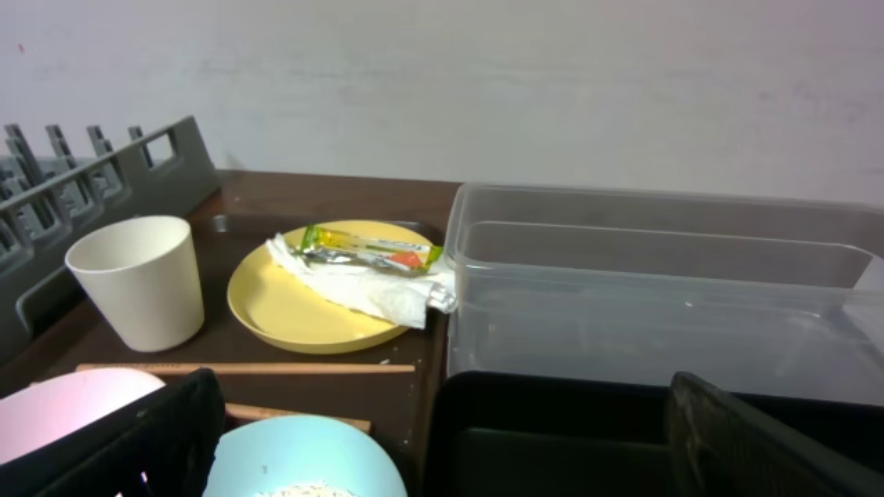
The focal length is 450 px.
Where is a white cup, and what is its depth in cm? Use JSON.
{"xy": [145, 290], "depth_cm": 30.2}
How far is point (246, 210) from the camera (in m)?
0.545
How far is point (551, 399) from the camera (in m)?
0.268
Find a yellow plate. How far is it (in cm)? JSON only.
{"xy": [301, 323], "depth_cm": 36.0}
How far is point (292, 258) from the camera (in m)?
0.414
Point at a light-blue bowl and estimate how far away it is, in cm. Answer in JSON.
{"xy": [286, 450], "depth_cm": 23.1}
